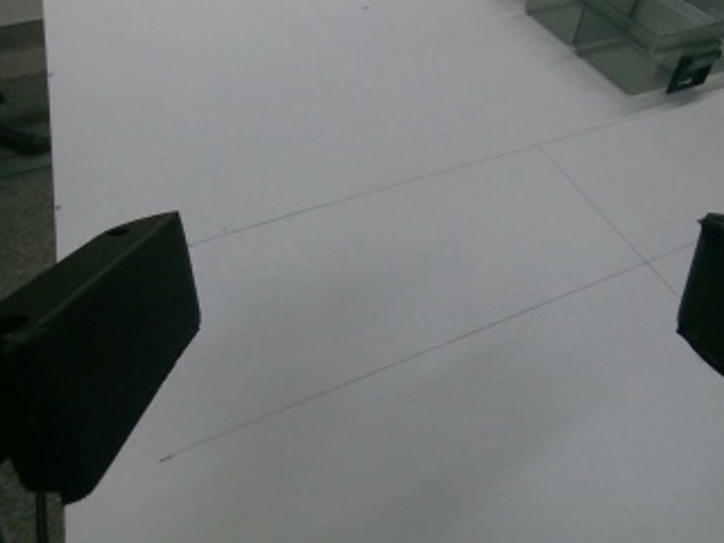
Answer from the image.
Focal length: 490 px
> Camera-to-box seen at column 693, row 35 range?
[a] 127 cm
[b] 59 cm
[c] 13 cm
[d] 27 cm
d
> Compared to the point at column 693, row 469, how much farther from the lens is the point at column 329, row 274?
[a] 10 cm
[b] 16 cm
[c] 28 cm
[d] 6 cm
d
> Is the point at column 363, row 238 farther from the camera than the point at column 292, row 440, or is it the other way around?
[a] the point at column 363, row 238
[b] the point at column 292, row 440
a
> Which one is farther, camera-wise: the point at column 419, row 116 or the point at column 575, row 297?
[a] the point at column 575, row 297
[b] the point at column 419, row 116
b
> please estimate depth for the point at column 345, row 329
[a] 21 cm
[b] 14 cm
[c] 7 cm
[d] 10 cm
a
